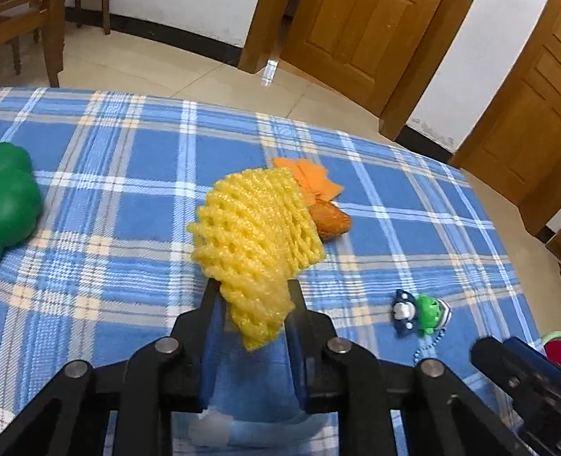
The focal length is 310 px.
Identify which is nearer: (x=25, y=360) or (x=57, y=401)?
(x=57, y=401)

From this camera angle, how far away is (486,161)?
1698 mm

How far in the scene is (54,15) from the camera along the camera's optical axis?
776 millimetres

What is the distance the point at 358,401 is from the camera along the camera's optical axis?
6.0 centimetres

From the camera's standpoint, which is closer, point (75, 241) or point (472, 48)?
point (75, 241)

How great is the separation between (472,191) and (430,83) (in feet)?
4.32

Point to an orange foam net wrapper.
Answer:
(253, 236)

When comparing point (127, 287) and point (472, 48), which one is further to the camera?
point (472, 48)

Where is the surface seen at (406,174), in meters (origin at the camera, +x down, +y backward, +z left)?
(-0.054, -0.297, -0.131)

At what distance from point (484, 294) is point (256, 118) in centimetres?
26.4

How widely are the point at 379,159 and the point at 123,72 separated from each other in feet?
4.85

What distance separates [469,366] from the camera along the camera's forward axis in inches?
6.88

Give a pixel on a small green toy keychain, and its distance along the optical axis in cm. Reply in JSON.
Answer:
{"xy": [423, 313], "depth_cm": 17.2}

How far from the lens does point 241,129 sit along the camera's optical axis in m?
0.25

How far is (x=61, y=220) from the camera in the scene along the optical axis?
146 millimetres

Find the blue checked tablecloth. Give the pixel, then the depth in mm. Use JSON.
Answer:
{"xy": [112, 159], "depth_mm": 185}

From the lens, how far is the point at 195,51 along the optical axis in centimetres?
156.3

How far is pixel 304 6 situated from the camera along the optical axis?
155.2 cm

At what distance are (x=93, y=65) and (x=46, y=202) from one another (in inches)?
62.55

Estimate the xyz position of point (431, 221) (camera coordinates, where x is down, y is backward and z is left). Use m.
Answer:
(-0.004, -0.261, -0.142)
